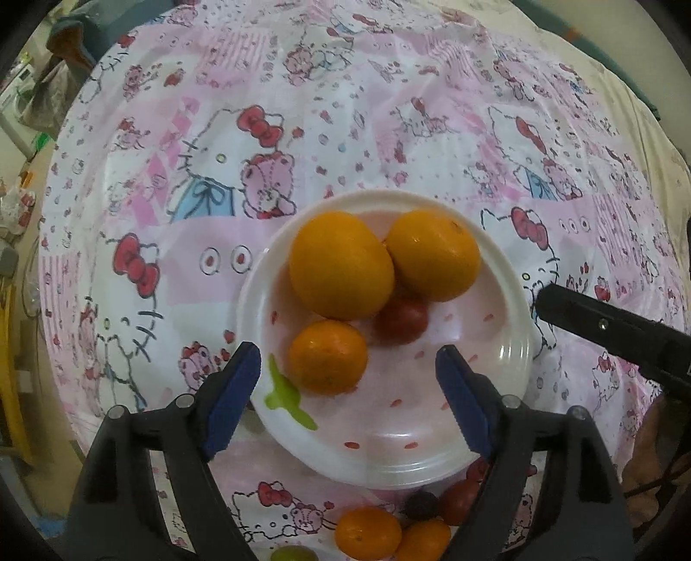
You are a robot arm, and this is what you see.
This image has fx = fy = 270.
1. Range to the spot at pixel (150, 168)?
166 mm
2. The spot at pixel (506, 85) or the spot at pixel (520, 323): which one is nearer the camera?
the spot at pixel (520, 323)
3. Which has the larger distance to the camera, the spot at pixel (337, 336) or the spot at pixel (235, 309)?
the spot at pixel (235, 309)
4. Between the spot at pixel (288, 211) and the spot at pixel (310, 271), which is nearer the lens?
the spot at pixel (310, 271)
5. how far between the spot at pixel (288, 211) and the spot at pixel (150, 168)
134 mm
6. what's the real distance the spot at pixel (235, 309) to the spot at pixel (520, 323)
199 mm
